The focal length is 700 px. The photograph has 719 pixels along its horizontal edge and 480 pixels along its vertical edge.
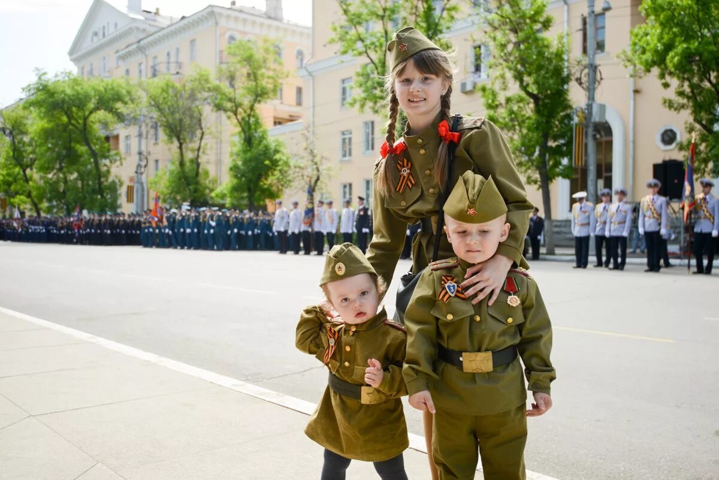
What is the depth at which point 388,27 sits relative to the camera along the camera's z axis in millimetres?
29750

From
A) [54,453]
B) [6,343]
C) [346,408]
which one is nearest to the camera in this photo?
[346,408]

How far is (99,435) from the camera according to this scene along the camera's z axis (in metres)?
4.02

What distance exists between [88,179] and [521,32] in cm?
3943

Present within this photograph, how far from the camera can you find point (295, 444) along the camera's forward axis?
154 inches

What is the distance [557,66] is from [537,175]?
6.36 meters

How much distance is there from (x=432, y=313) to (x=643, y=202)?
50.7 ft

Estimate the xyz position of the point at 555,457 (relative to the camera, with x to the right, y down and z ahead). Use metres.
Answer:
(1.05, 1.17, 3.78)

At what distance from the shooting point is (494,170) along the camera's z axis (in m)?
2.62

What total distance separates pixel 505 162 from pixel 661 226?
47.4 feet

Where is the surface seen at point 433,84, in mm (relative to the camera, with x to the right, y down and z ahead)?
(289, -606, 2744)

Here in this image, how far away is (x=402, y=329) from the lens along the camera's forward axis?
8.64 ft

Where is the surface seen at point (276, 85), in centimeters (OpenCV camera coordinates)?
(-463, -859, 3925)

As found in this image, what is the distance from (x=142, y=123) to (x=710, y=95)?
3961 centimetres

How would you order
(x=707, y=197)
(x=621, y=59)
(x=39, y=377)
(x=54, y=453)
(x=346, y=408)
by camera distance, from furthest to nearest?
(x=621, y=59) → (x=707, y=197) → (x=39, y=377) → (x=54, y=453) → (x=346, y=408)

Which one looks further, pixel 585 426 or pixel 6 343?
pixel 6 343

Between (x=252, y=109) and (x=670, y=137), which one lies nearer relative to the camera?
(x=670, y=137)

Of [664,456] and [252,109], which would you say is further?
[252,109]

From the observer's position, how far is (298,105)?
2061 inches

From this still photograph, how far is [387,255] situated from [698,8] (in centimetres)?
1691

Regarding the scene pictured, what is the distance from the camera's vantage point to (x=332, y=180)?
1540 inches

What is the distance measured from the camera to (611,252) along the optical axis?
16.8 m

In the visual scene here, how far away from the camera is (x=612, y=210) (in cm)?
1698
